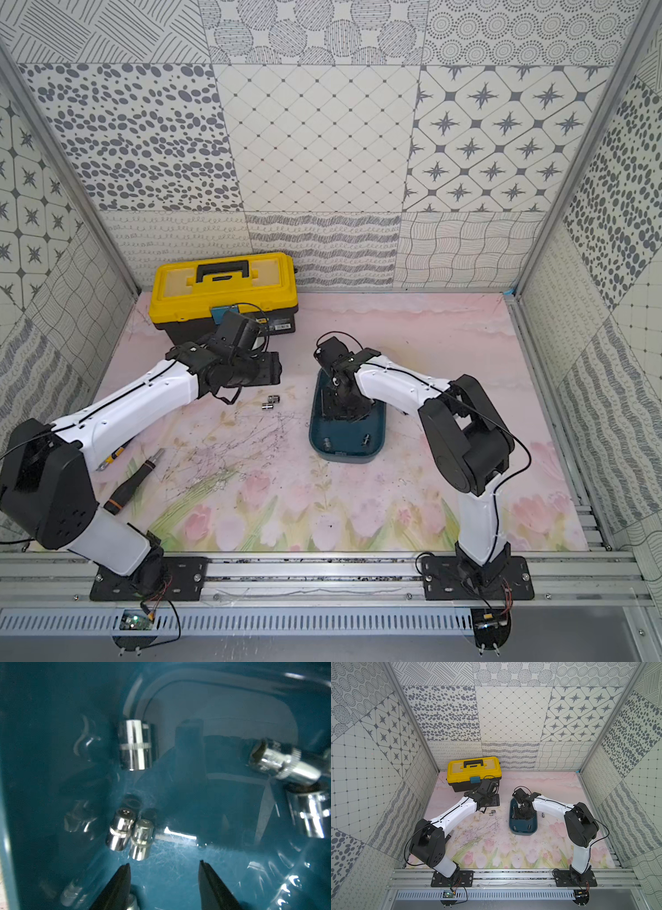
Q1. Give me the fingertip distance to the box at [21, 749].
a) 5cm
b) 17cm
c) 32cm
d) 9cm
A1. d) 9cm

